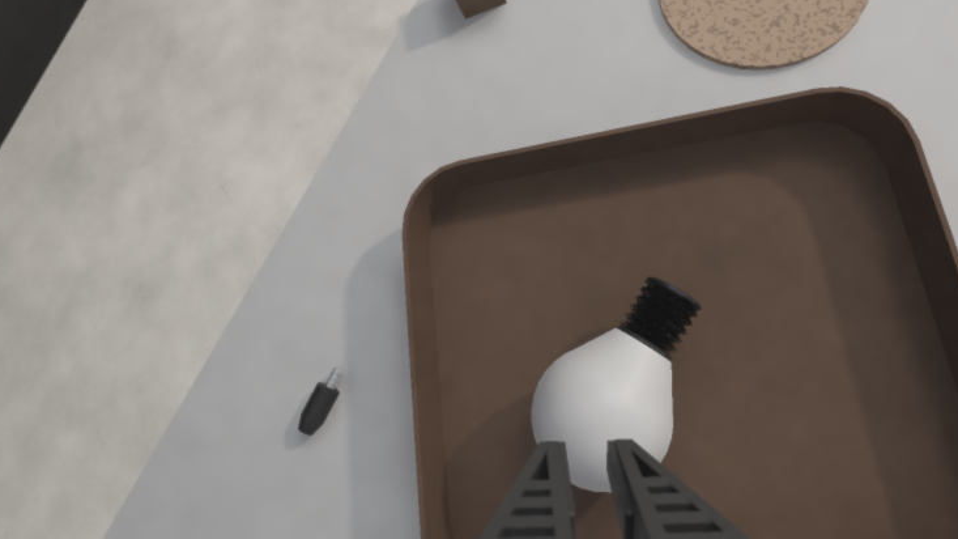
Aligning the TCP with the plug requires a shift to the left.
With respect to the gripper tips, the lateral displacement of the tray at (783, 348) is 10.4 centimetres right.
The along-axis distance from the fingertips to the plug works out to 16.8 centimetres.
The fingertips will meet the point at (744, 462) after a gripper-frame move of 8.4 centimetres right, 9.1 centimetres down and 12.7 centimetres forward.
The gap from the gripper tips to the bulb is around 11.7 centimetres.
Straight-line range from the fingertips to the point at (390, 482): 20.9 centimetres.
